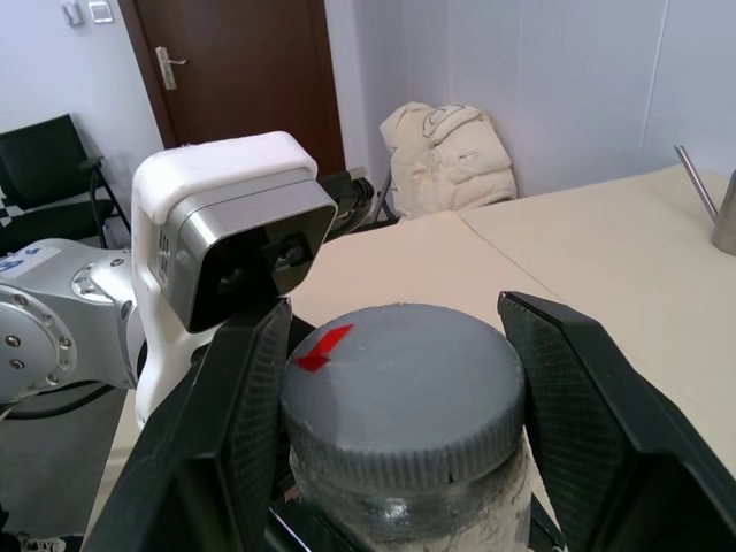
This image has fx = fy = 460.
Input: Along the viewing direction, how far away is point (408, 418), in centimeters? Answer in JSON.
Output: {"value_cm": 7.4}
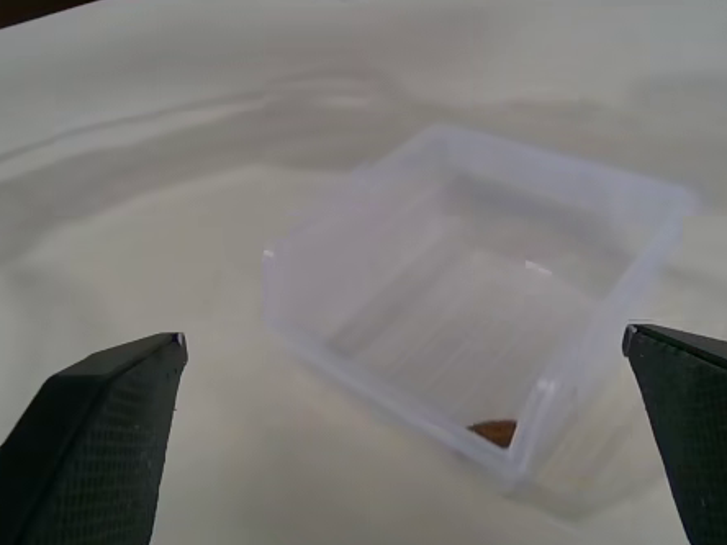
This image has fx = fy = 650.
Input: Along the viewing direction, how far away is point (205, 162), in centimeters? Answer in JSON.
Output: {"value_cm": 35.1}
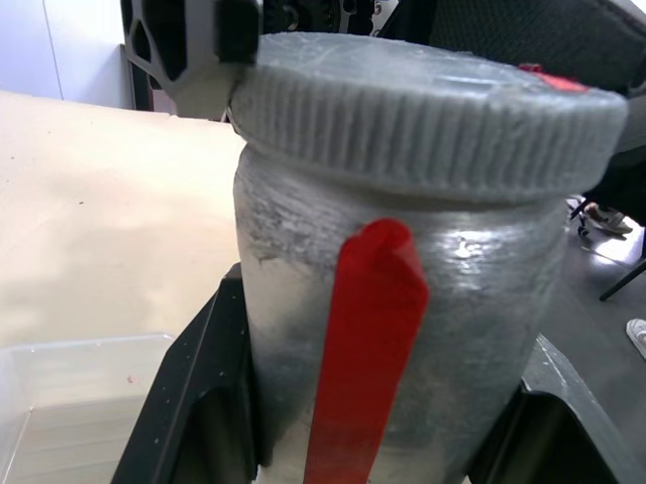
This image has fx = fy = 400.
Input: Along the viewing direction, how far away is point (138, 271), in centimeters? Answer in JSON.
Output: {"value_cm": 35.1}
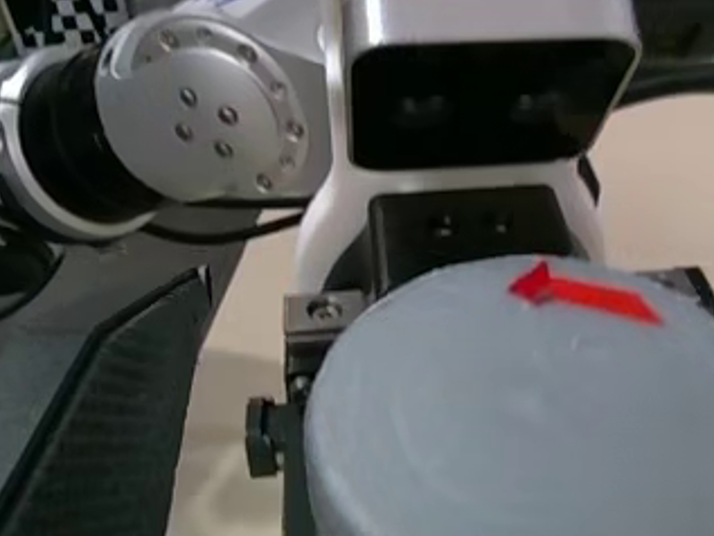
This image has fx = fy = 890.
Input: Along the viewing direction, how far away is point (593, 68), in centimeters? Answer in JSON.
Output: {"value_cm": 12.3}
